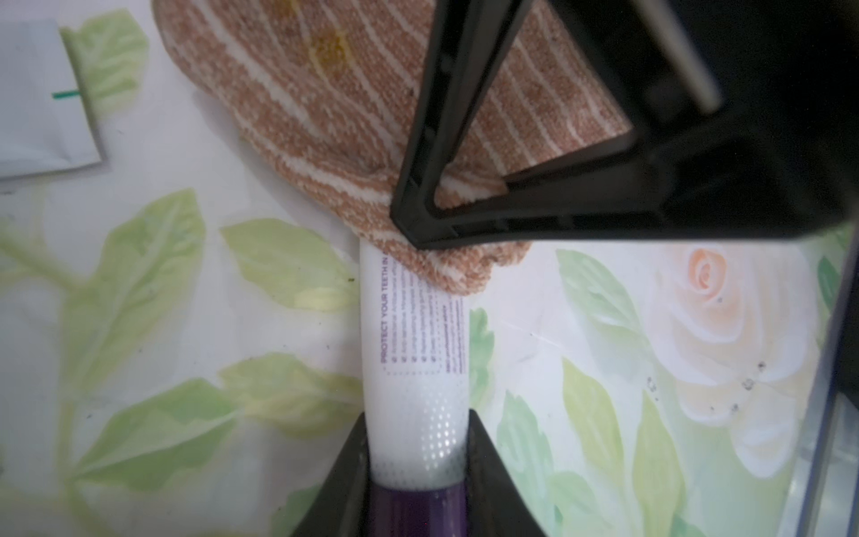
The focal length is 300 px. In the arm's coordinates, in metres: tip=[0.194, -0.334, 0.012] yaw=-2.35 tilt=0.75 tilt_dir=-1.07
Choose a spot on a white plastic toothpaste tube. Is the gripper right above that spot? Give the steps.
White plastic toothpaste tube: at (414, 363)
Going straight down, the gripper lands at: (423, 431)
Offset right in the picture ≈ -0.007 m
Offset up in the picture ≈ 0.020 m
Picture right, in the arm's axes = (cos(yaw), sin(yaw)) = (cos(-2.35), sin(-2.35)) = (-0.703, -0.711)
Picture up, in the arm's axes = (-sin(yaw), cos(yaw)) = (0.711, -0.703)
Move = offset right * picture right + offset up * picture up = -0.007 * (-0.703, -0.711) + 0.020 * (0.711, -0.703) = (0.019, -0.009) m
New position = tip + move = (0.194, -0.334) + (0.019, -0.009) = (0.213, -0.343) m
Distance to move = sqrt(0.019^2 + (-0.009)^2) = 0.021 m
Lined up (within 0.02 m)? 0.021 >= 0.02, so no
